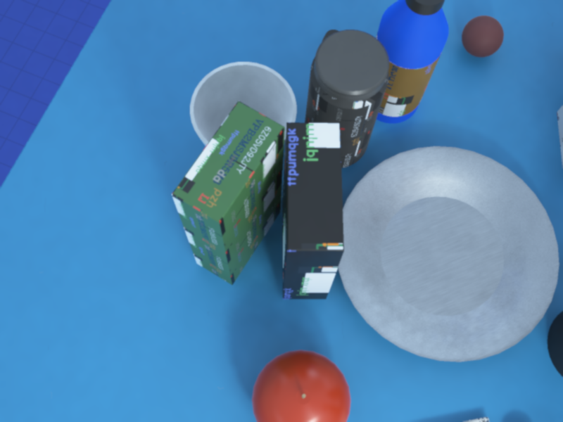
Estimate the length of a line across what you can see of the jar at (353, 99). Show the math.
Real span ≈ 6.0 cm
Endpoints: (309, 85), (379, 108)
Span in pixels = √((379 - 309)² + (108 - 85)²) = 74 px
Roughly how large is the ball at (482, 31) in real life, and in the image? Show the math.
Real span ≈ 3.9 cm
Endpoints: (482, 15), (482, 57)
Span in pixels = 57 - 15 = 42 px
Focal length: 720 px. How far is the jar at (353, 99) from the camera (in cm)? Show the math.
Distance = focal length × real span / span in pixels = 720 × 6.0 / 74 = 58.4 cm
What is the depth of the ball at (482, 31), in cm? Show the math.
Distance = focal length × real span / span in pixels = 720 × 3.9 / 42 = 66.9 cm
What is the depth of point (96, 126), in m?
0.69
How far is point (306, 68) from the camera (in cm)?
71.1
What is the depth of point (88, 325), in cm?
62.6
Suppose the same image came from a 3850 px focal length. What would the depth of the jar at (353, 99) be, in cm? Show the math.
Distance = focal length × real span / span in pixels = 3850 × 6.0 / 74 = 312.2 cm
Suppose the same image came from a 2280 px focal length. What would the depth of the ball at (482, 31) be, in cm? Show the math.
Distance = focal length × real span / span in pixels = 2280 × 3.9 / 42 = 211.7 cm
